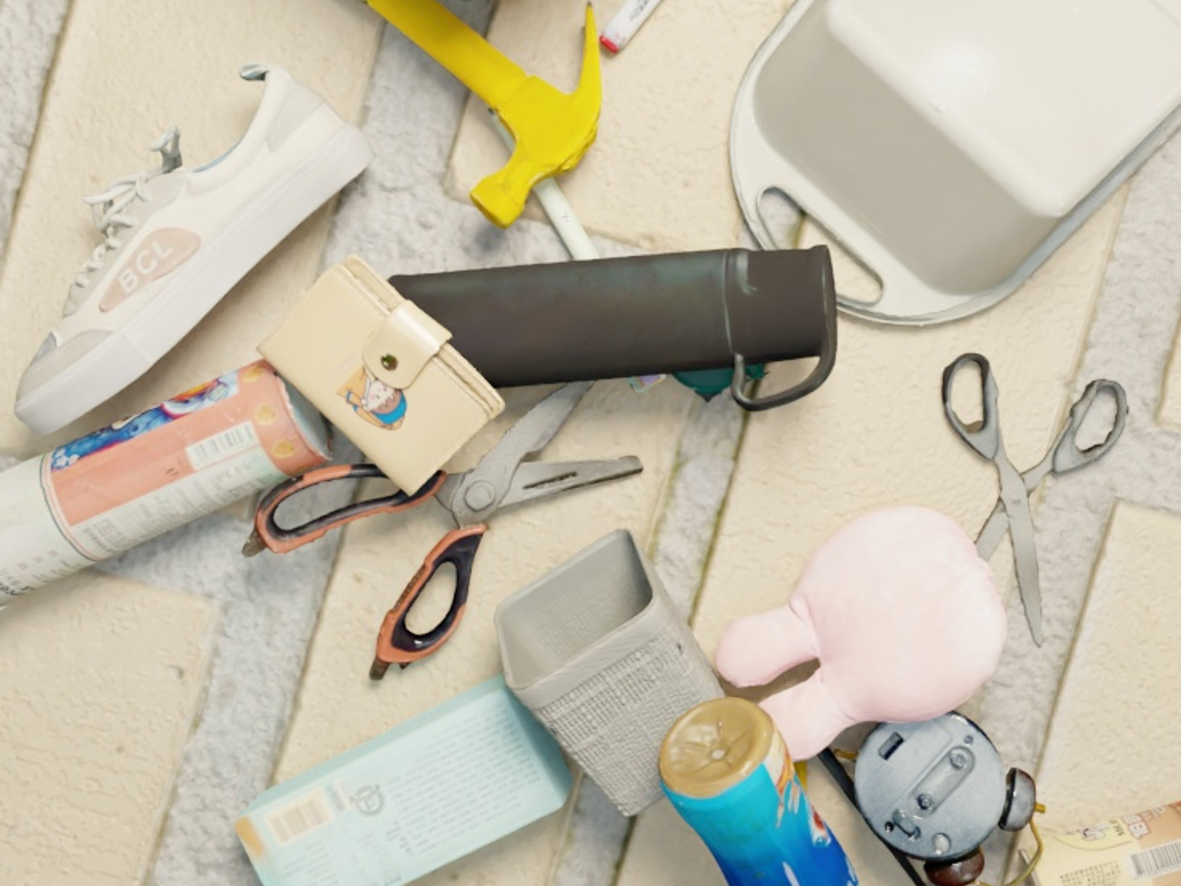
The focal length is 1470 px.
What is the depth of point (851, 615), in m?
0.783
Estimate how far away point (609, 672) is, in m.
0.749
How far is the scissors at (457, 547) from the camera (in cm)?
82.2
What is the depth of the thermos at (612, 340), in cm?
78.6
